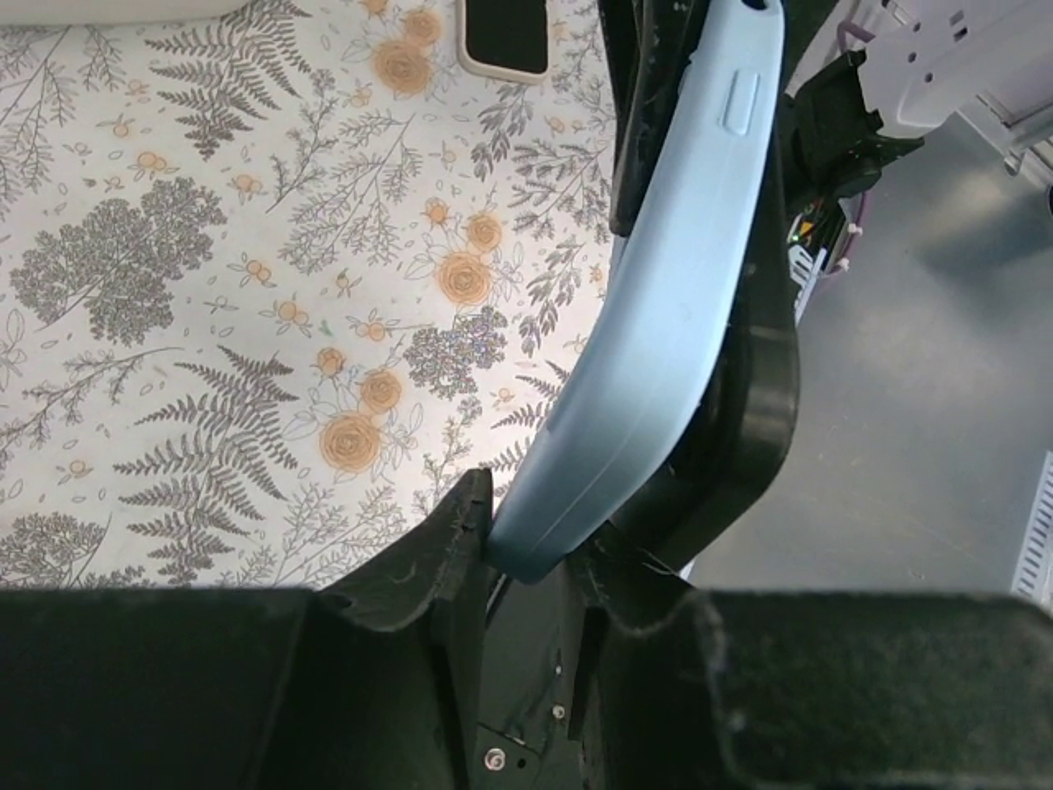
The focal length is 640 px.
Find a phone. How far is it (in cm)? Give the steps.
Pixel: (502, 33)
Edges: (459, 41), (547, 41)
Apparent size = 547 - 459 = 88 px
Real size ≈ 7.4 cm
Depth = focal length * real size / apparent size = 640 * 7.4 / 88 = 53.8 cm
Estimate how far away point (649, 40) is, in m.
0.121
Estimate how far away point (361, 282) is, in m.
0.454
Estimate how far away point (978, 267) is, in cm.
67.5
